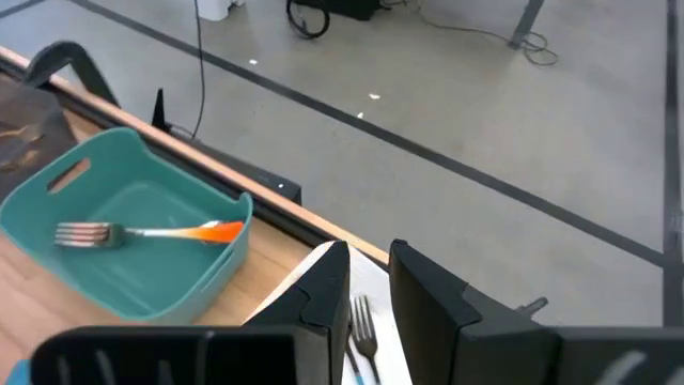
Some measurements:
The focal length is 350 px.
is the teal bin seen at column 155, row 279 left of the jaws
Return a boolean.
true
Side of the orange-handled fork seen at column 77, row 234 with respect to the end effector: left or right?
left
Tell me the along-axis distance from the gripper's tips to the teal bin. Report lengths in centimeters. Just the number.
20.7
Estimate the distance between the fingertips and the silver fork seen at column 364, row 337. Report lengths in centimeters. Just the number.
25.6
how far do I still have to push forward to be even with the orange-handled fork seen at column 77, row 234
Report lengths in centimeters. Just the number.
22.9
